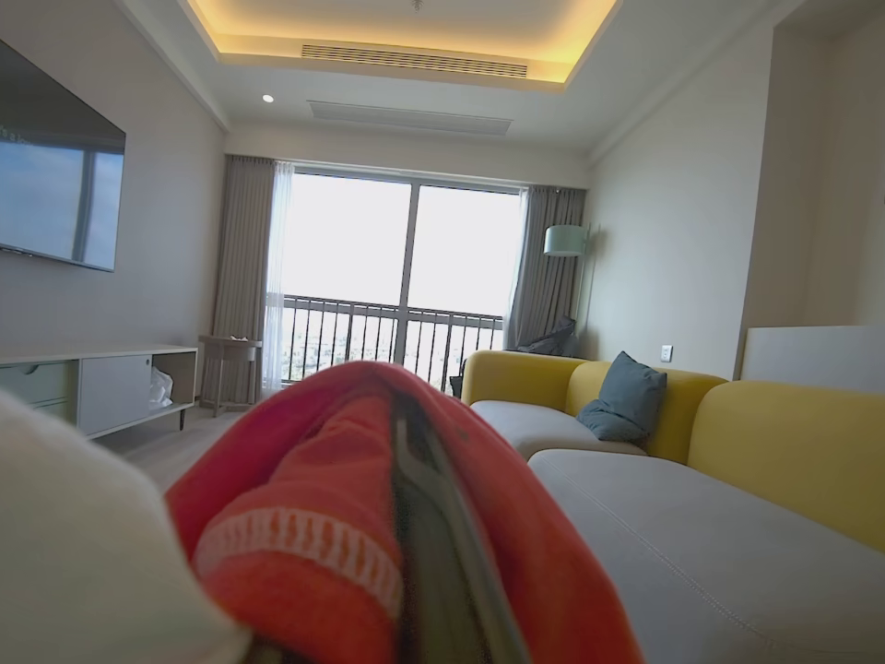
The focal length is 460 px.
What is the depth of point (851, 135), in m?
1.657
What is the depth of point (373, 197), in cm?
382.6
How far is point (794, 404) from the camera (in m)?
1.202
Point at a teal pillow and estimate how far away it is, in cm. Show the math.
Position in the image: (619, 416)
Edge pixels: (604, 440), (651, 369)
Apparent span = √((651 − 604)² + (440 − 369)²) = 85 px
Physical span ≈ 32.3 cm
Depth = focal length × physical span ÷ apparent span = 460 × 32.3 ÷ 85 = 174.8 cm
